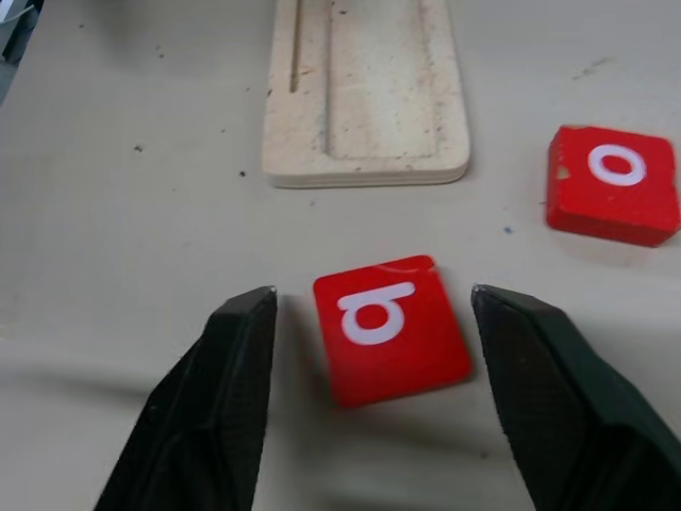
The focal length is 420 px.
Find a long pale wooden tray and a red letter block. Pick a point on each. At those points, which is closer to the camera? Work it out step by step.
Long pale wooden tray: at (365, 100), depth: about 13.0 cm
Red letter block: at (611, 178), depth: about 10.9 cm
Compare the depths: 10.9 < 13.0
Answer: red letter block
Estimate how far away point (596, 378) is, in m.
0.064
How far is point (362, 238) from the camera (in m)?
0.111
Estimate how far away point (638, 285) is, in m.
0.105
